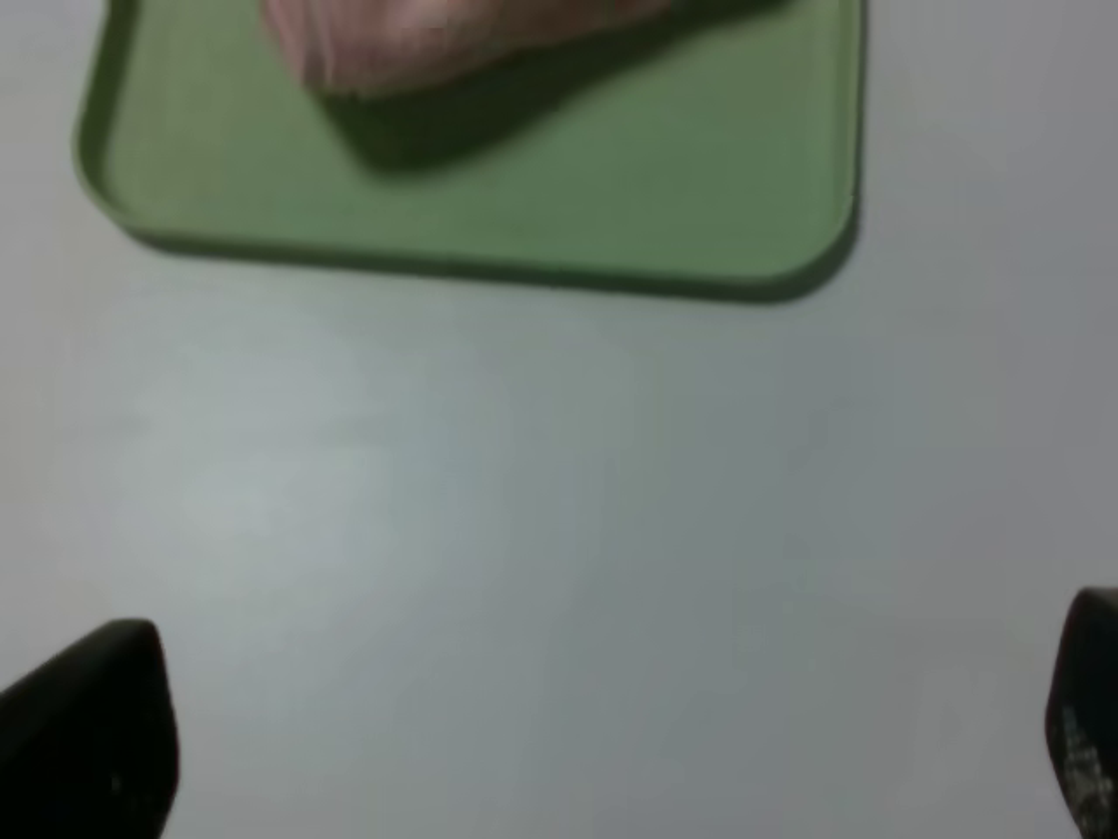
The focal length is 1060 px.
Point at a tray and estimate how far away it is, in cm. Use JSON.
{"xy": [673, 152], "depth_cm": 35.9}
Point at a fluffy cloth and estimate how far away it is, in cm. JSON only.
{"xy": [374, 48], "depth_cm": 34.1}
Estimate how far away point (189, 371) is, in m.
0.356
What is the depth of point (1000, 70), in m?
0.369
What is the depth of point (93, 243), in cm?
37.0
